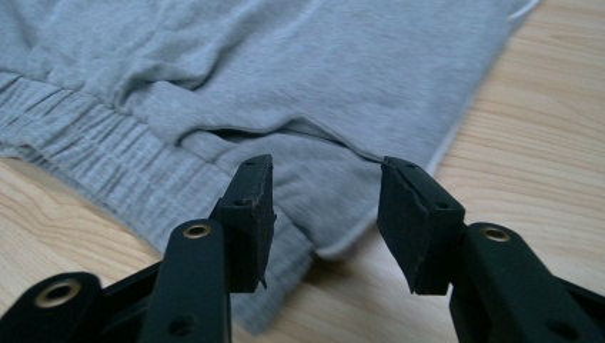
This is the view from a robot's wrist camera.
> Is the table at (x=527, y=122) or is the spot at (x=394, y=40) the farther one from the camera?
spot at (x=394, y=40)
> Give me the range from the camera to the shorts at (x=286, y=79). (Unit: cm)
17.9
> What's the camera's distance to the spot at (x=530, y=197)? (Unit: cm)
14.1
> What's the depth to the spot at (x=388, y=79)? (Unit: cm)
17.5
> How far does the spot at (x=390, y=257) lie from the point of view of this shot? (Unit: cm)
13.1
